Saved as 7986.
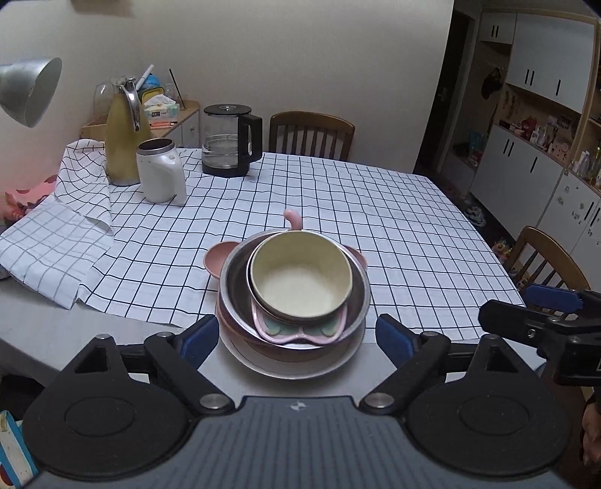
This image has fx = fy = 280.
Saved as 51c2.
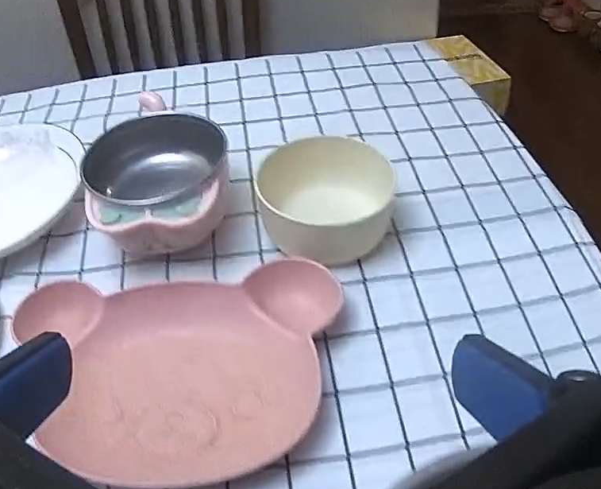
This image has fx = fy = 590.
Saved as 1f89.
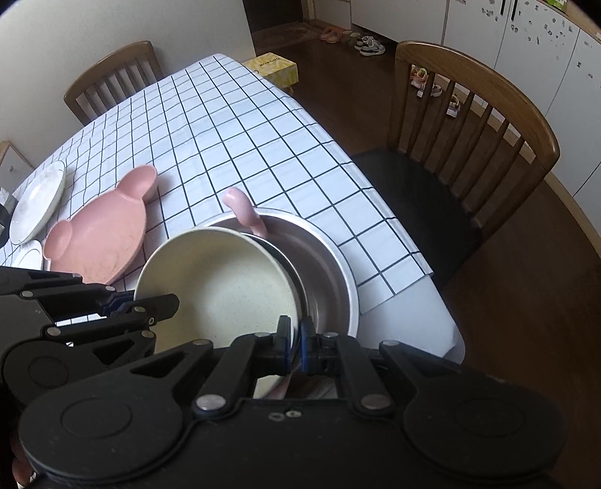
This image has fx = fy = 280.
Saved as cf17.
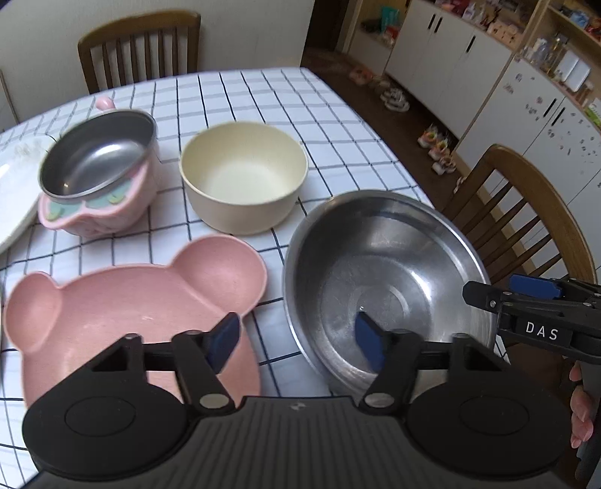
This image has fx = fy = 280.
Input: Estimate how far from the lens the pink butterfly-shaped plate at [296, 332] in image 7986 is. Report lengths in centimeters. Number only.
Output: 28.6
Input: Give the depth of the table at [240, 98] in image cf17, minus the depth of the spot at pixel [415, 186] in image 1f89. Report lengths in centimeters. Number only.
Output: -30.2
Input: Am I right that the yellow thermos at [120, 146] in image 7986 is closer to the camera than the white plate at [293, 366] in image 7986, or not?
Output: No.
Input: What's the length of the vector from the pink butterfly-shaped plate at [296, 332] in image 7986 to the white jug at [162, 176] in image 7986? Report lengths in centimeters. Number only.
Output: 45.5
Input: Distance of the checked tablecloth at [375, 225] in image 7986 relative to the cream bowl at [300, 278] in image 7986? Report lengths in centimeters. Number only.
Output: 34.9
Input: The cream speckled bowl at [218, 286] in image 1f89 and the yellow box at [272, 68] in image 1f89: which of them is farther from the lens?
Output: yellow box
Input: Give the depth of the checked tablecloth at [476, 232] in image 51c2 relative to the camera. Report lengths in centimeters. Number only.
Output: 48.6
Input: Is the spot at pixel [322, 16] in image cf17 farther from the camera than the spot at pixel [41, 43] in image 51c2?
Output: Yes.
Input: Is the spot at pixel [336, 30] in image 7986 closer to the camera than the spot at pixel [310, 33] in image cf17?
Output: Yes.
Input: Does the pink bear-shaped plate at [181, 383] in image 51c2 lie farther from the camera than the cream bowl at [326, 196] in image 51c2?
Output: No.
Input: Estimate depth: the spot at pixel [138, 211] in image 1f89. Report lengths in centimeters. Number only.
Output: 32.8
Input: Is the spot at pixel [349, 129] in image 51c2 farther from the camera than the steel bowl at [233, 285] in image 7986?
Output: Yes.
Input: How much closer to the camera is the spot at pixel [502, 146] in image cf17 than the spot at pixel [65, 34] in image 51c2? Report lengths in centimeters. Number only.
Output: 74.6
